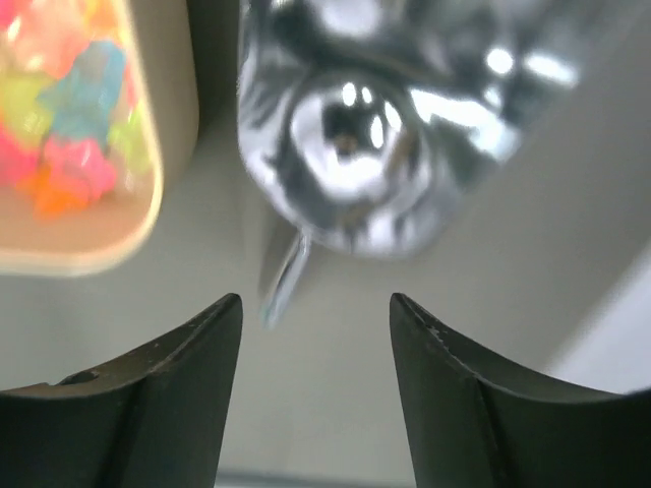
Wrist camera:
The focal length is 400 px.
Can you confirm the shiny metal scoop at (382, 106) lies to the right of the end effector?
Yep.
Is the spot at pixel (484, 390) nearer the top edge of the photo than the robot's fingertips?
Nope.
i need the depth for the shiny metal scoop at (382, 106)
12.4 cm.
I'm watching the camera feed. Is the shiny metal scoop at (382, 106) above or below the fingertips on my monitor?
Above.
